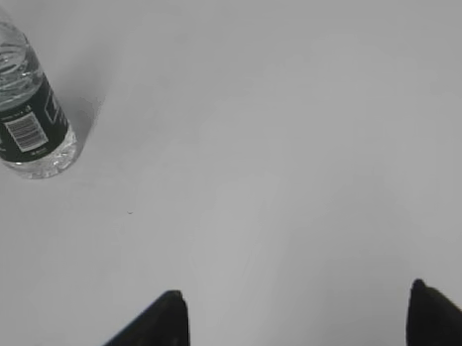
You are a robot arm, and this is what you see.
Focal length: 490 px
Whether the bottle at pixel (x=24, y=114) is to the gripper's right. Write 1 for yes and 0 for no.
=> 0
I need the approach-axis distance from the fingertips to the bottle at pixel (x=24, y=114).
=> 0.263 m.
